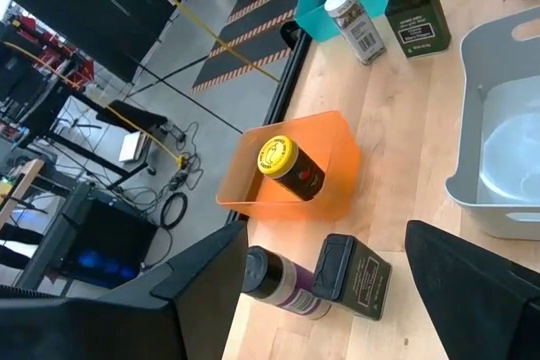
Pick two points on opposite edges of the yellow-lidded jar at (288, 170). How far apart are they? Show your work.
Real span ≈ 4.4 cm
Edges: (279, 183), (303, 152)
Apparent span = √((303 − 279)² + (183 − 152)²) = 39 px
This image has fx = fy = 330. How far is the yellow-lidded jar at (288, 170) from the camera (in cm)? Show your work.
Depth = focal length × real span / apparent span = 330 × 4.4 / 39 = 37.2 cm
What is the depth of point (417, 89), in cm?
42.5
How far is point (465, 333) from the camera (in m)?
0.075
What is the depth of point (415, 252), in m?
0.098
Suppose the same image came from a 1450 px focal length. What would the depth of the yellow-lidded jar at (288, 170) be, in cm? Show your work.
Depth = focal length × real span / apparent span = 1450 × 4.4 / 39 = 163.6 cm
